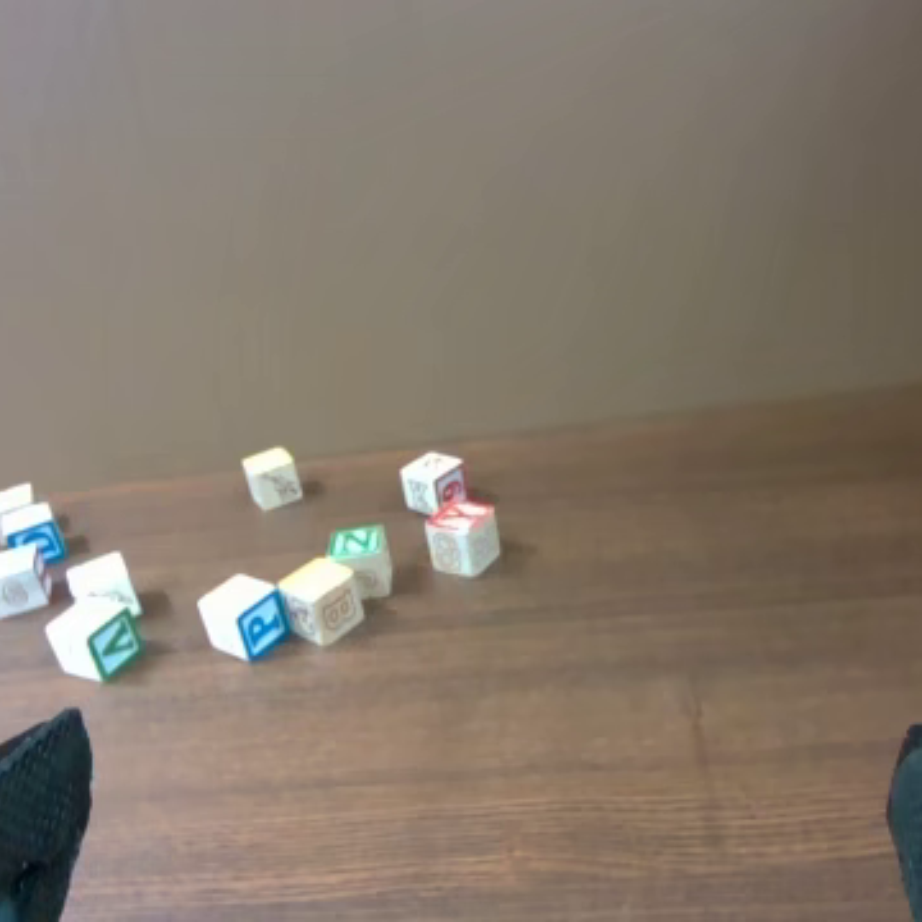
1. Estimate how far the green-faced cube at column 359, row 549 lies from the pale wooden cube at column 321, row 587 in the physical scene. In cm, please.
Estimated: 3.6cm.
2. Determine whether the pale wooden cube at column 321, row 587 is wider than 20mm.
yes
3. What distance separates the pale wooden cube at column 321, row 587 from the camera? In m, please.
About 0.427m.
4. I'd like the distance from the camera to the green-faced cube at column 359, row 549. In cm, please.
Its depth is about 45.5cm.
